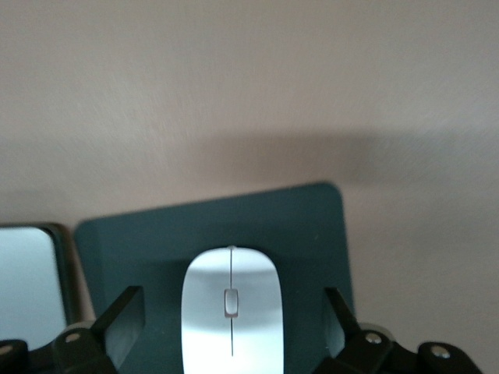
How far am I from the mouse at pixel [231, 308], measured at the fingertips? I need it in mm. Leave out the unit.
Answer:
3
